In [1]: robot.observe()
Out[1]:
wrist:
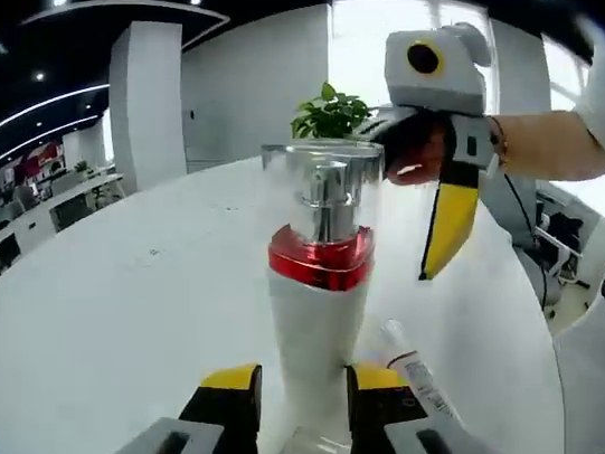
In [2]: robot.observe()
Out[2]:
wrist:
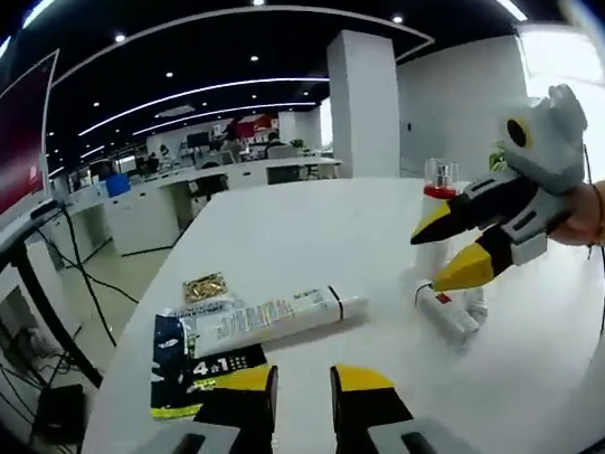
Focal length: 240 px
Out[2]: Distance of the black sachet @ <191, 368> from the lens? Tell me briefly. About 174 millimetres from the camera.
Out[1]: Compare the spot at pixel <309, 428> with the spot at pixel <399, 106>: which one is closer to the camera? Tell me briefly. That's the spot at pixel <309, 428>.
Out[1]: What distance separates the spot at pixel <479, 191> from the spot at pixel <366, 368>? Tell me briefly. They're about 104 millimetres apart.
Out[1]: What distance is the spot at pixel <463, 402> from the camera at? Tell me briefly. It's 116 millimetres away.
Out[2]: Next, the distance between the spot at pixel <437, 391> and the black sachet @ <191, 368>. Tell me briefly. About 223 millimetres.
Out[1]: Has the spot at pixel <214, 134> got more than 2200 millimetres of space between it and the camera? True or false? True.
